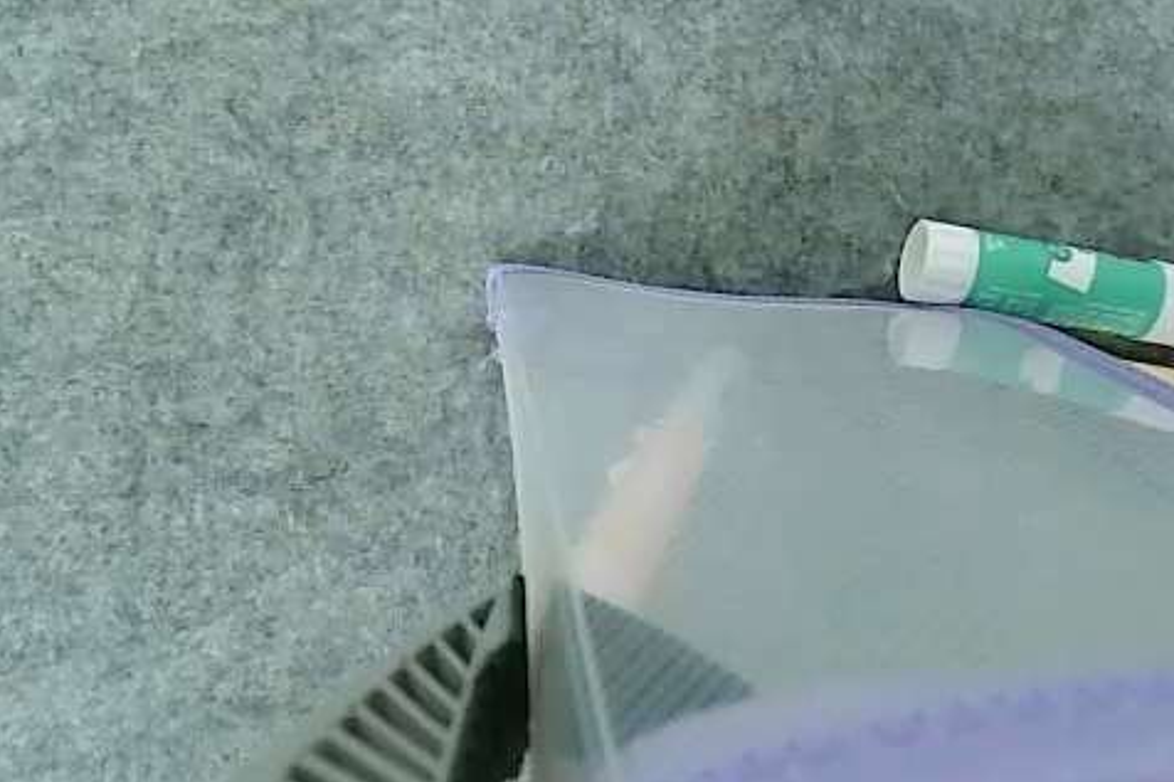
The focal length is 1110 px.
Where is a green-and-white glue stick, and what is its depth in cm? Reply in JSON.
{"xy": [1069, 282], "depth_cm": 26.9}
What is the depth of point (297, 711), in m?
0.266
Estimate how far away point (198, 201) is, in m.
0.264
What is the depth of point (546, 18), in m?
0.272
